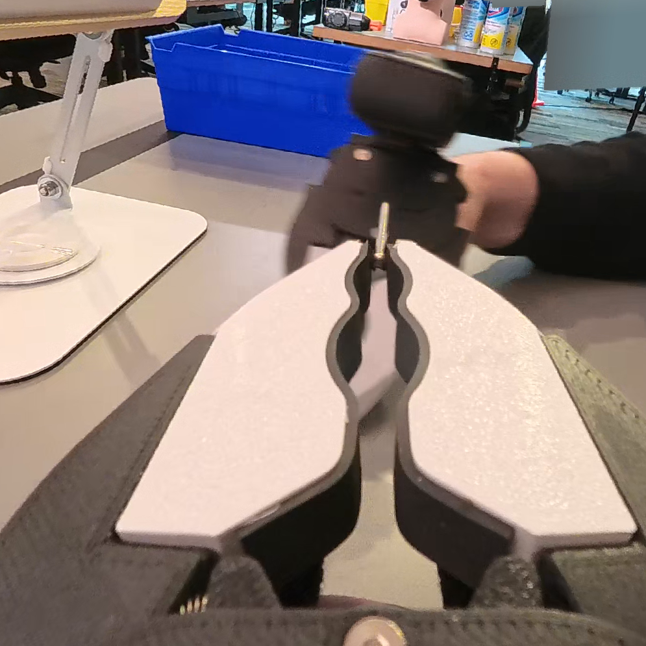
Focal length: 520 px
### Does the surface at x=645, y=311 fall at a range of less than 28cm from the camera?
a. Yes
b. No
b.

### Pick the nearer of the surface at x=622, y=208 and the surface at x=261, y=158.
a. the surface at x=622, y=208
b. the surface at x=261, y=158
a.

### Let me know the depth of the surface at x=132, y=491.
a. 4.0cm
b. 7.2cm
b.

